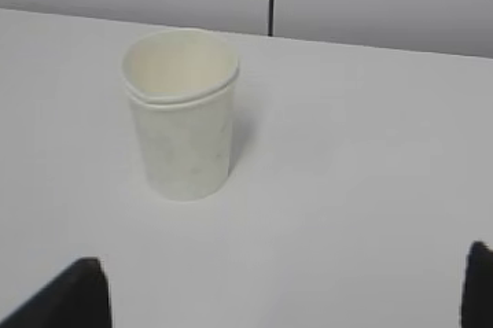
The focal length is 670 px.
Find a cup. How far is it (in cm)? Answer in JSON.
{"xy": [183, 115], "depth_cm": 37.6}
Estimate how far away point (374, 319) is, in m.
0.363
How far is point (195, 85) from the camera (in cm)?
43.2
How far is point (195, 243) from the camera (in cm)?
40.1
